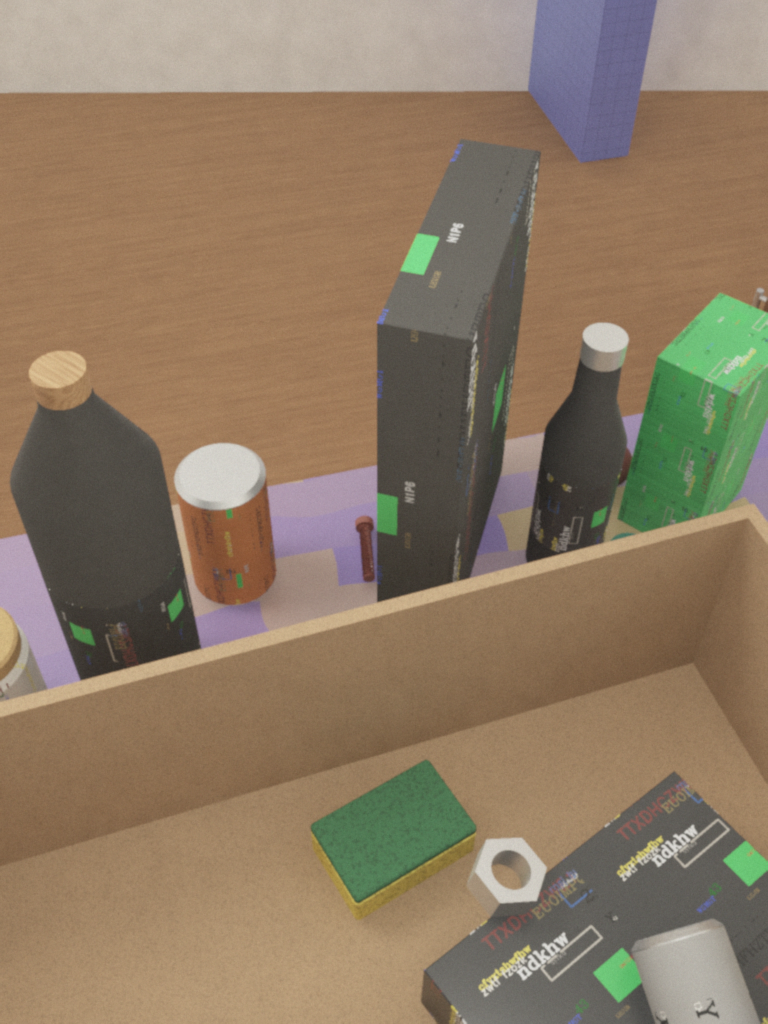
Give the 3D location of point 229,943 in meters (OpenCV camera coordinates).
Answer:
(-0.097, 0.271, 0.699)

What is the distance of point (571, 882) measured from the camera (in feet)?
2.191

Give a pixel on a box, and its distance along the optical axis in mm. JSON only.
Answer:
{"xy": [451, 368], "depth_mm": 631}

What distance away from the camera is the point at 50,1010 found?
26.45 inches

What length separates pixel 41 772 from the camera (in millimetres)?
667

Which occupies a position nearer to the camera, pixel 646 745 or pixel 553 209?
pixel 646 745

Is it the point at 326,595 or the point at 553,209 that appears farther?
the point at 553,209

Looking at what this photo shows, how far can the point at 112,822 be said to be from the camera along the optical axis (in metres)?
0.736

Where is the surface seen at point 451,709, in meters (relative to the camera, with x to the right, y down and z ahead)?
(0.047, 0.137, 0.772)

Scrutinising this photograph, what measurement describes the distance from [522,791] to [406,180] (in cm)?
206.3

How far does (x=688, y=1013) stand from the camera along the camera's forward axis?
1.917ft

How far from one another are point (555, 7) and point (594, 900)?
7.922ft

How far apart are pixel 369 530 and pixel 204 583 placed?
144 millimetres

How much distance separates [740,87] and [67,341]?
6.065 ft

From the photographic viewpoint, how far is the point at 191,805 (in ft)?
2.473

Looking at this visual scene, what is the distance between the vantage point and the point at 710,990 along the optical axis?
585mm

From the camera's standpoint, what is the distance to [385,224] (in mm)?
2474

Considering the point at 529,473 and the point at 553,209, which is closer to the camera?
the point at 529,473
